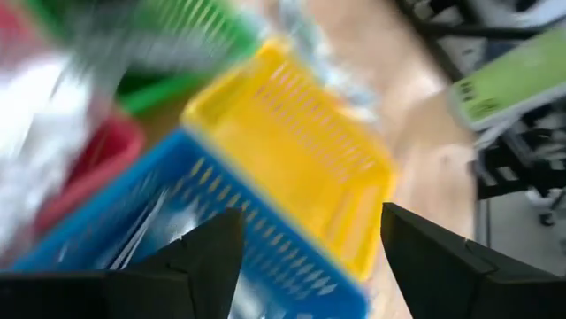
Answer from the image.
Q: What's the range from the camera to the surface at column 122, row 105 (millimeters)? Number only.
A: 128
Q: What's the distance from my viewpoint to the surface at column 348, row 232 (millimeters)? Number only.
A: 221
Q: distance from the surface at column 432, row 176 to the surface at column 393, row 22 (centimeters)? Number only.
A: 31.2
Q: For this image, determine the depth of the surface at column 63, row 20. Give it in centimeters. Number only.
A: 12.8
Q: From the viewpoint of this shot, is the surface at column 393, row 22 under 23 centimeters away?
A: nope
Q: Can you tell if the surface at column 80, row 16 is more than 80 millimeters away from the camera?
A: yep
